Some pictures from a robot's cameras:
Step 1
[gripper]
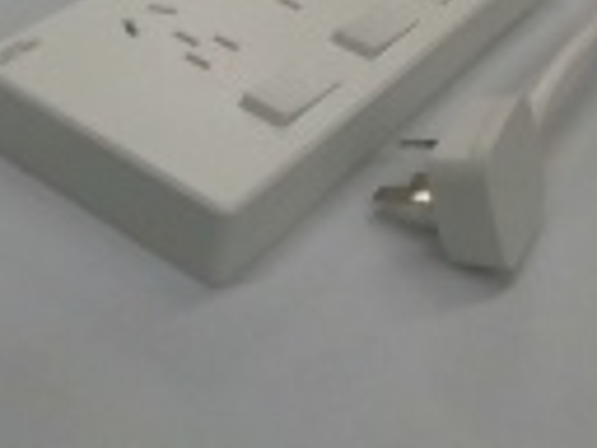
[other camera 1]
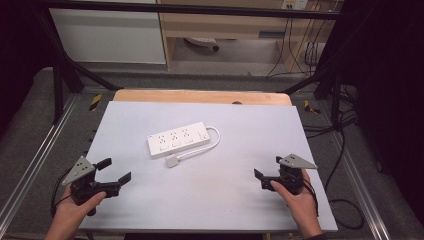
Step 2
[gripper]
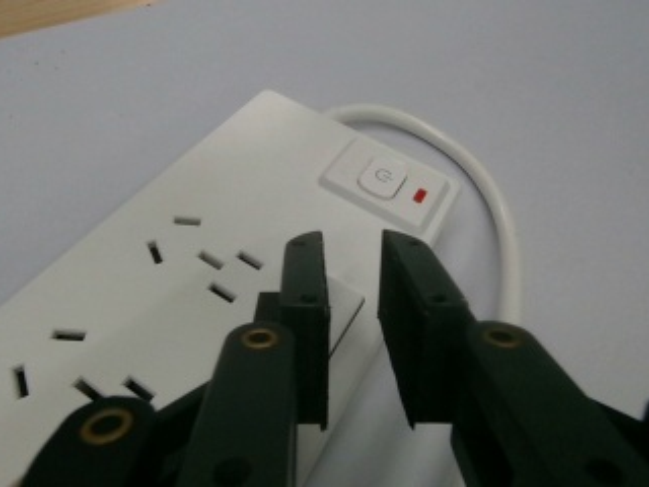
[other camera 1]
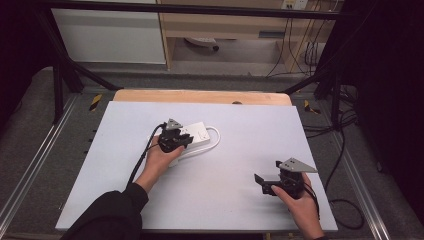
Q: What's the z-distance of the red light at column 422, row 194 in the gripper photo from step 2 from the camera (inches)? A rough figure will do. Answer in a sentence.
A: The depth is 6 inches.
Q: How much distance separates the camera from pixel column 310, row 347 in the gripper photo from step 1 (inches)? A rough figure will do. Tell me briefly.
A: Maybe 9 inches.
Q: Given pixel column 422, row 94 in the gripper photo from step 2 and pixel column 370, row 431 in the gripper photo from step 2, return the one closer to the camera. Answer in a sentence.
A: Pixel column 370, row 431 in the gripper photo from step 2 is nearer.
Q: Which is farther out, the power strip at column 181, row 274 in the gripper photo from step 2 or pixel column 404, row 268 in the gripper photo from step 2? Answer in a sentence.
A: The power strip at column 181, row 274 in the gripper photo from step 2 is more distant.
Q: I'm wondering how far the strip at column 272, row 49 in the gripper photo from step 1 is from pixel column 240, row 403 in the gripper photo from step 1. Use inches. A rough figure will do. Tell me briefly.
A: Just about 4 inches.
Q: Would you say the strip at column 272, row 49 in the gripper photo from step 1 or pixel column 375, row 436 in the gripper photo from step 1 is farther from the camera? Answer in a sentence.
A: The strip at column 272, row 49 in the gripper photo from step 1 is more distant.
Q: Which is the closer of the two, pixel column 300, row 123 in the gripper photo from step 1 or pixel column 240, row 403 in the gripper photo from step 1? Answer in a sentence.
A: Pixel column 240, row 403 in the gripper photo from step 1 is in front.
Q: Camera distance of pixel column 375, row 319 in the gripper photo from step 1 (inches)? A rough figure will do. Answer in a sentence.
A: I'd say 10 inches.
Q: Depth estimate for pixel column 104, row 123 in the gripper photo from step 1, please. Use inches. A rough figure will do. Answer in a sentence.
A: It's 10 inches away.
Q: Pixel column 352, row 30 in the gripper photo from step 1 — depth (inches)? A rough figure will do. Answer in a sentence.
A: It's 11 inches away.
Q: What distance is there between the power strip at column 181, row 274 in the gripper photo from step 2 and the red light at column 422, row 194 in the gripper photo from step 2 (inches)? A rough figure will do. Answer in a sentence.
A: It comes to 3 inches.
